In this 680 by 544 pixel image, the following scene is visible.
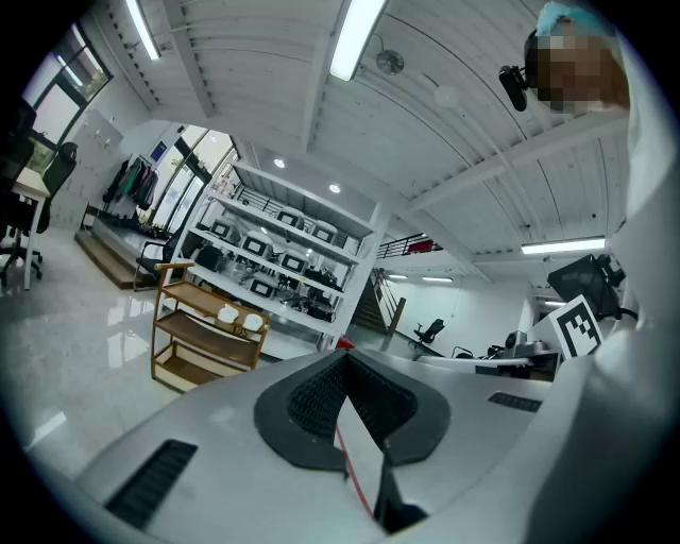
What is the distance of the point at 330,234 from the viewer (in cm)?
177.2

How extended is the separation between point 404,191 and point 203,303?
2859 millimetres

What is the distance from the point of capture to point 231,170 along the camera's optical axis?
495.5cm

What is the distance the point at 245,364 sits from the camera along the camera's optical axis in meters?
0.76

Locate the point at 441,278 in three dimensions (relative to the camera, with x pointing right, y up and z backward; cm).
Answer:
(321.9, -23.8, -484.9)

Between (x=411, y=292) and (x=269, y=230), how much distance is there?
5.58 metres

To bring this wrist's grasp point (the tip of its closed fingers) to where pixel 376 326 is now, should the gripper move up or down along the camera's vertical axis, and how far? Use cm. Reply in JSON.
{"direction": "down", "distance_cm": 170.1}

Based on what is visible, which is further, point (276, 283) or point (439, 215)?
point (439, 215)

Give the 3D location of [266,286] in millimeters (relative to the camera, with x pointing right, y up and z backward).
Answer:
(-853, -161, -1659)

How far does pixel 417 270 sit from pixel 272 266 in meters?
5.59

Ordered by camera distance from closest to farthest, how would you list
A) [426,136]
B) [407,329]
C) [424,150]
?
[426,136], [424,150], [407,329]

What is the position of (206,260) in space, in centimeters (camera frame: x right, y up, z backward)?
(-157.4, 12.5, -151.6)

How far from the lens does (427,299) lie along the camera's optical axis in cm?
524.5

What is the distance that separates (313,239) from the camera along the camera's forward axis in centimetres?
161.1

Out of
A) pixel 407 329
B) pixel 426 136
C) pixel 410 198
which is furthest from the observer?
pixel 407 329

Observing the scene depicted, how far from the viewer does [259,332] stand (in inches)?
30.71

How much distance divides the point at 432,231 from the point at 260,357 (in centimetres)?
329.8

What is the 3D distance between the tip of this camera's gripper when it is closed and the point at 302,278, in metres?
1.52

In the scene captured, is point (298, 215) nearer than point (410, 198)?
Yes

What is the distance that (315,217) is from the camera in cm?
219.6

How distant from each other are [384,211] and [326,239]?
3.742ft

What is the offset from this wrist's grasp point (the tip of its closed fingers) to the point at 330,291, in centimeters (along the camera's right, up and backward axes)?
(-14.4, -15.6, -155.8)

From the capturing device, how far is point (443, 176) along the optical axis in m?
1.76

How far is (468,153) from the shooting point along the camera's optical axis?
1263mm

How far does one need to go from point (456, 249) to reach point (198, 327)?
13.057ft

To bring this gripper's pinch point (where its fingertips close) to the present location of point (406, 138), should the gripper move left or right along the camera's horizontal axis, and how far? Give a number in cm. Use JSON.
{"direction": "right", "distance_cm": 71.6}
